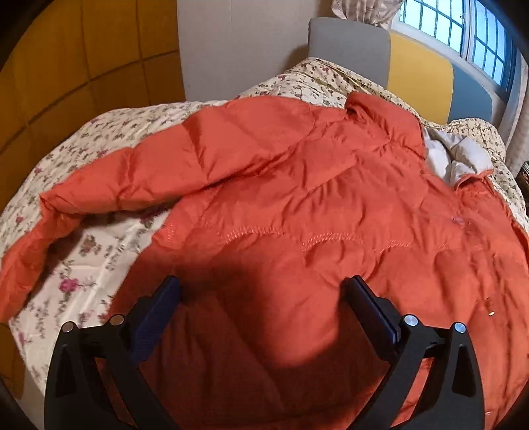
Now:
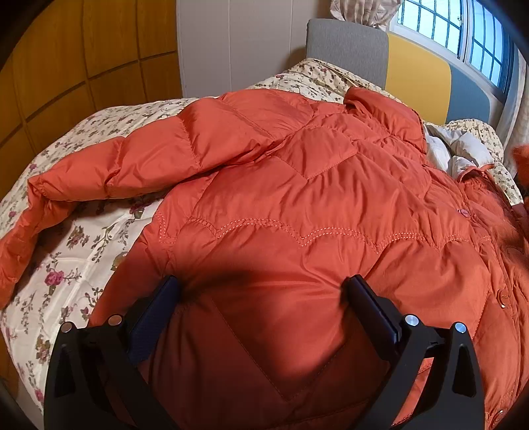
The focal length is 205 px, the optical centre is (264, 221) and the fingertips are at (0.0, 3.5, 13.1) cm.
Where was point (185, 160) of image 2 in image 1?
[192, 175]
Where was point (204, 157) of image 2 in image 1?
[211, 171]
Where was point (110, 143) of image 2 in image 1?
[119, 156]
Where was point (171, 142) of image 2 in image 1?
[178, 156]
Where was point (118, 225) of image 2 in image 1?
[129, 235]
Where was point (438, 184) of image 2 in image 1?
[434, 192]
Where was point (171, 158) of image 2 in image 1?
[179, 173]
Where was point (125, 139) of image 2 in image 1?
[133, 151]
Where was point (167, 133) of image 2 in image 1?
[175, 147]
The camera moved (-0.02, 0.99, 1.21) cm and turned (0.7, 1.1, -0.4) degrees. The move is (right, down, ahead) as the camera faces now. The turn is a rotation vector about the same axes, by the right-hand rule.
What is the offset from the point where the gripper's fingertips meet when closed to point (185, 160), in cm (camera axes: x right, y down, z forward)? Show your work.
Match in image 1: (192, 175)
Lens distortion: too large to triangulate
Estimated depth ≈ 14.0 cm
Right of the camera ≈ -5.9 cm
Down from the camera ≈ -4.5 cm
From the fingertips = (right, down, depth) − fingertips = (-5.9, -4.5, 14.0) − (0.0, 3.5, 13.1) = (-5.9, -8.0, 0.9) cm
Is that point where the fingertips would close? no
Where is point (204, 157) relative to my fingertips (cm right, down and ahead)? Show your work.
Match in image 1: (211, 171)
Lens distortion: too large to triangulate
Estimated depth ≈ 14.4 cm
Right of the camera ≈ -4.5 cm
Down from the camera ≈ -4.8 cm
From the fingertips = (right, down, depth) − fingertips = (-4.5, -4.8, 14.4) − (0.0, 3.5, 13.1) = (-4.5, -8.3, 1.3) cm
Is that point where the fingertips would close? no
